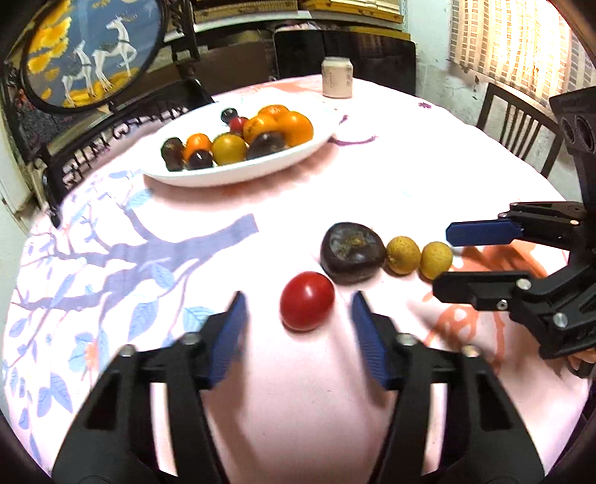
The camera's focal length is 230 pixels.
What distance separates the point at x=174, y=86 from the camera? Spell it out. thirty-four centimetres
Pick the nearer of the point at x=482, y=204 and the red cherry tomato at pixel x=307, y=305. the red cherry tomato at pixel x=307, y=305
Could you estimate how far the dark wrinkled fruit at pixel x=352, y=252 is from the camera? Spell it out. thirteen centimetres
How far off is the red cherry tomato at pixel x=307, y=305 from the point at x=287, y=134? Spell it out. seventeen centimetres
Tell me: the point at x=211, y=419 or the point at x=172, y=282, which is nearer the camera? the point at x=211, y=419
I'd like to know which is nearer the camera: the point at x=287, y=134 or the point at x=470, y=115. the point at x=287, y=134
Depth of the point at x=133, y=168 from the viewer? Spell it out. twenty-seven centimetres
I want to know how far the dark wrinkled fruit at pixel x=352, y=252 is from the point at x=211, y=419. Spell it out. thirteen centimetres
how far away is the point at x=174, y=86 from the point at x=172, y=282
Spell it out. forty-two centimetres
